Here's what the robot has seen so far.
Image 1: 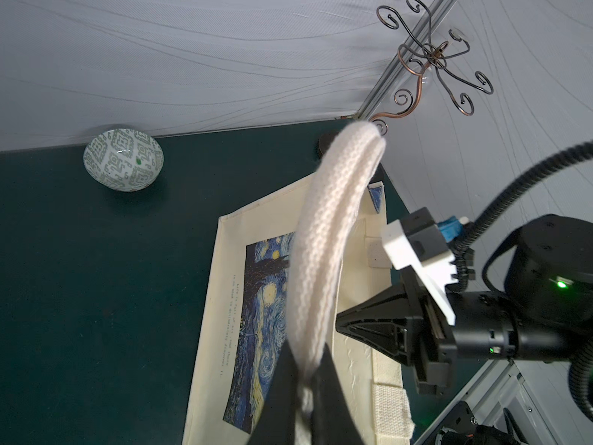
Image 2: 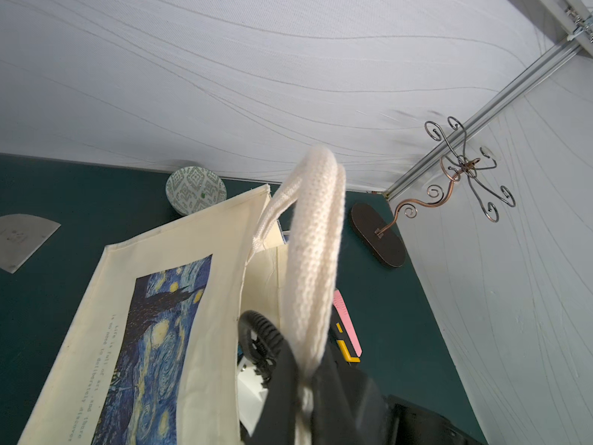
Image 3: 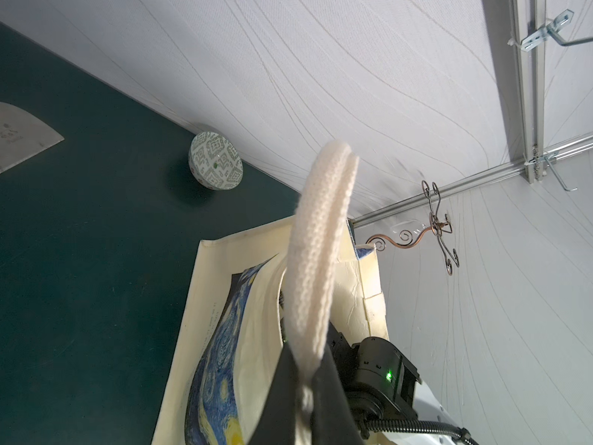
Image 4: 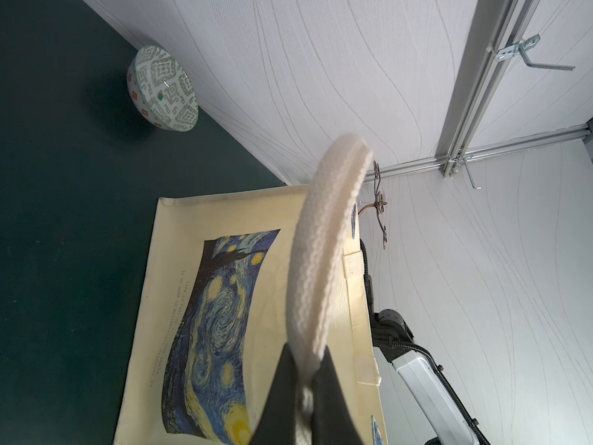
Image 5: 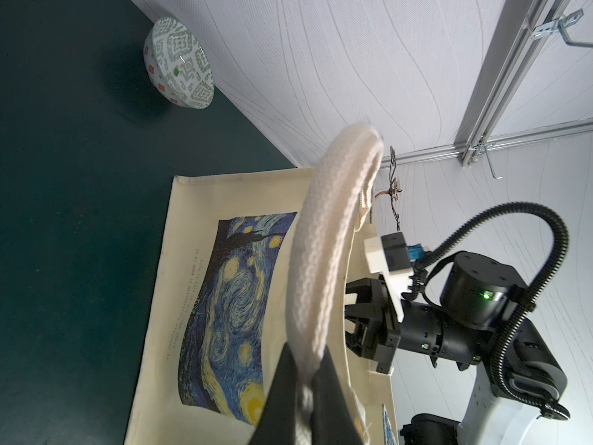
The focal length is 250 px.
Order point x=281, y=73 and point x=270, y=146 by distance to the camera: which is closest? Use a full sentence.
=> In the depth comparison of point x=281, y=73 and point x=270, y=146, the closer one is point x=281, y=73.
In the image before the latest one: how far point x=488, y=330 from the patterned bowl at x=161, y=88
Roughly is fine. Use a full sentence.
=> Measured in 3D, the distance from point x=488, y=330 to the patterned bowl at x=161, y=88 is 0.99 metres.
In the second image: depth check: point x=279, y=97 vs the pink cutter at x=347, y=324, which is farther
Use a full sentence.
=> Ranking point x=279, y=97 and the pink cutter at x=347, y=324 by depth, the farther comes out as the pink cutter at x=347, y=324.
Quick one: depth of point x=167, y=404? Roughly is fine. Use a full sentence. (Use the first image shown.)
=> The distance between the lens and point x=167, y=404 is 0.39 metres.
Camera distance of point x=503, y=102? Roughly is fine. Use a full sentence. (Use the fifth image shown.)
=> Seen from the camera, point x=503, y=102 lies at a depth of 0.53 metres.
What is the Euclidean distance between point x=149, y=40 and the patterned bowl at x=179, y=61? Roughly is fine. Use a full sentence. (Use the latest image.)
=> The vector from point x=149, y=40 to the patterned bowl at x=179, y=61 has a length of 0.08 metres.
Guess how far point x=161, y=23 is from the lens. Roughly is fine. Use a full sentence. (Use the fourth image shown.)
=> Point x=161, y=23 appears at a camera distance of 0.40 metres.
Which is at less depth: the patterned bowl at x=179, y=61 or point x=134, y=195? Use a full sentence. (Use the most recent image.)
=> Looking at the patterned bowl at x=179, y=61 and point x=134, y=195, what sits nearer the lens is point x=134, y=195.
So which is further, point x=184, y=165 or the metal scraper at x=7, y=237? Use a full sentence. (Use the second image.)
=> Depth comparison of point x=184, y=165 and the metal scraper at x=7, y=237: the farther is point x=184, y=165.
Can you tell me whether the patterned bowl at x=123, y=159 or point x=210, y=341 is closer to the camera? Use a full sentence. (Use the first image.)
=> Between the patterned bowl at x=123, y=159 and point x=210, y=341, the one closer to the camera is point x=210, y=341.
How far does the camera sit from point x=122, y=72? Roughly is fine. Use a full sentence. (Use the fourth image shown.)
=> Point x=122, y=72 has a depth from the camera of 0.38 metres.
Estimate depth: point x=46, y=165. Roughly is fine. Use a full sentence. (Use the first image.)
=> From where the picture was taken, point x=46, y=165 is about 0.46 metres away.
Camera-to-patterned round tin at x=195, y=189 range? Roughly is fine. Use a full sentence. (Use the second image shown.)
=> The camera is separated from the patterned round tin at x=195, y=189 by 0.56 metres.
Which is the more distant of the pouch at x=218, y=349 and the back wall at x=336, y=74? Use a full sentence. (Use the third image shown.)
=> Depth comparison of the pouch at x=218, y=349 and the back wall at x=336, y=74: the farther is the back wall.
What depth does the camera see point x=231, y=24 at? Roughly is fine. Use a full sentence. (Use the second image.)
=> Measured from the camera, point x=231, y=24 is 0.38 metres away.
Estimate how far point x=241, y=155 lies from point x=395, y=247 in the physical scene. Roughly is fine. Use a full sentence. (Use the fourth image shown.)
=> The 3D distance between point x=395, y=247 and point x=241, y=155 comes to 0.59 metres.
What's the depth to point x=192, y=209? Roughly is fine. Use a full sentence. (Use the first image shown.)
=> Relative to the camera, point x=192, y=209 sits at a depth of 0.51 metres.
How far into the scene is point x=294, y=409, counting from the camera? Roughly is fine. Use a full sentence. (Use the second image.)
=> The estimated depth of point x=294, y=409 from the camera is 0.07 metres.
